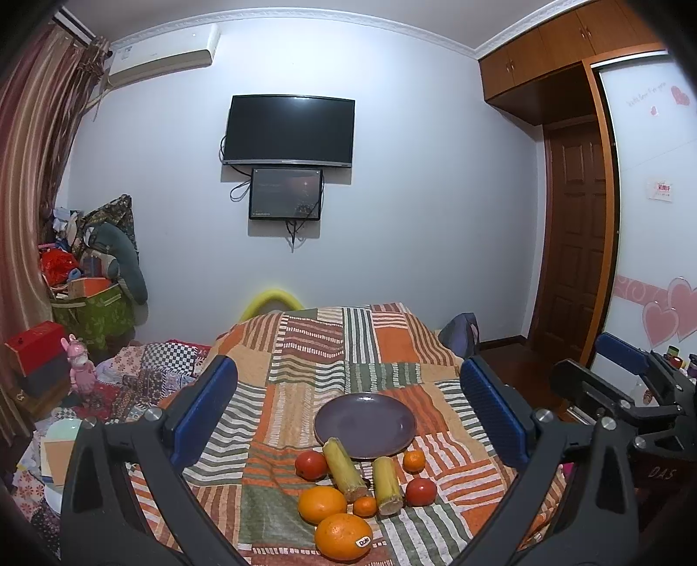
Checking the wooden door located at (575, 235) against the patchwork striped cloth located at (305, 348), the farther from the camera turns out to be the wooden door.
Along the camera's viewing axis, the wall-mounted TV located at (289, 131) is 1.3m out.
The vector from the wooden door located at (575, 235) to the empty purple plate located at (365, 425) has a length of 2.1m.
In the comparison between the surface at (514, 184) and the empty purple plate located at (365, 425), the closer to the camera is the empty purple plate located at (365, 425).
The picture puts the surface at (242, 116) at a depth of 1.2m.
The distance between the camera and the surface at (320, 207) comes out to 1.5m.
